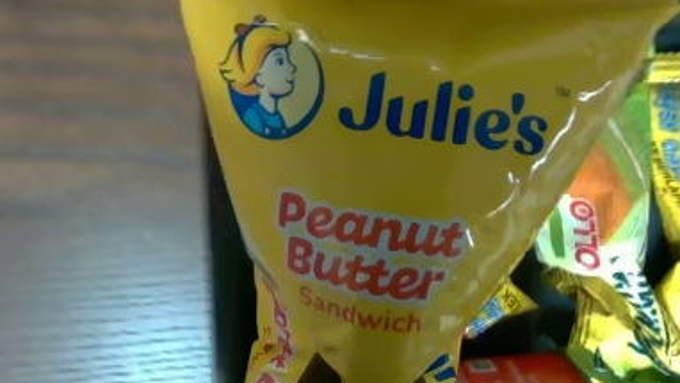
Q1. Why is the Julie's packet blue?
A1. It isn't blue; it's yellow.

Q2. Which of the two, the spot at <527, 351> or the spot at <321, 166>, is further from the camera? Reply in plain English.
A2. When the spot at <527, 351> and the spot at <321, 166> are compared by camera distance, the farther is the spot at <527, 351>.

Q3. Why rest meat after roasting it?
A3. Resting helps the meat keep more of its juices when it is cut.

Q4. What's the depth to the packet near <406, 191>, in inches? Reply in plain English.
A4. The z-distance from the camera to the packet near <406, 191> is 3.2 inches.

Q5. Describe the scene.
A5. A shiny yellow Julie's snack packet fills the middle of the view, with a cartoon of a blonde girl on it. Behind it are more colourful packets in what looks like a dark container. A grey-brown surface with a wood-like grain is on the left.

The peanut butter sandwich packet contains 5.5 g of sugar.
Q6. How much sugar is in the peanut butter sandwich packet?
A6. 5.5 g

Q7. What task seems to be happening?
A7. A snack packet seems to be being picked up from, or placed among, other packets.

